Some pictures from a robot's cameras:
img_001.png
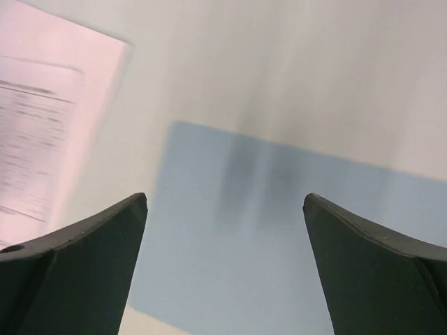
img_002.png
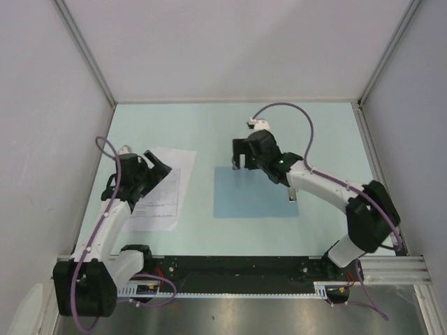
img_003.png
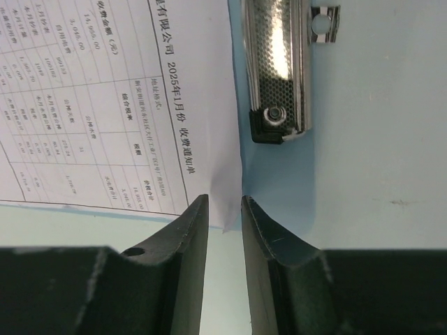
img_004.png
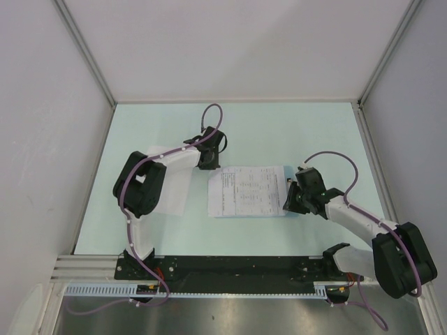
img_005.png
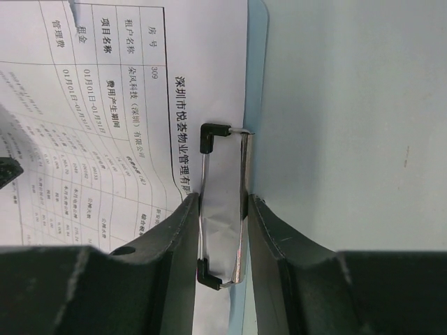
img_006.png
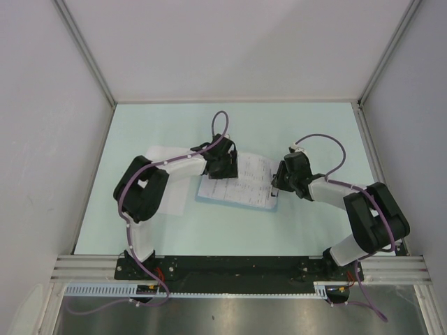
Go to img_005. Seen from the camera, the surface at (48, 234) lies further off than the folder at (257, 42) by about 8.9 cm.
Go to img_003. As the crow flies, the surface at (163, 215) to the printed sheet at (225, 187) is 5.6 cm.
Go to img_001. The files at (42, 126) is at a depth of 35.4 cm.
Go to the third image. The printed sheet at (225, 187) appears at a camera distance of 17.4 cm.
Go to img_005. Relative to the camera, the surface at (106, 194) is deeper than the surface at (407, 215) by 6.1 cm.
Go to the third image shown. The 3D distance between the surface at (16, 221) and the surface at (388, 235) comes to 31.1 cm.
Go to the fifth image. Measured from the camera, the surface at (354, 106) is 12.5 cm away.
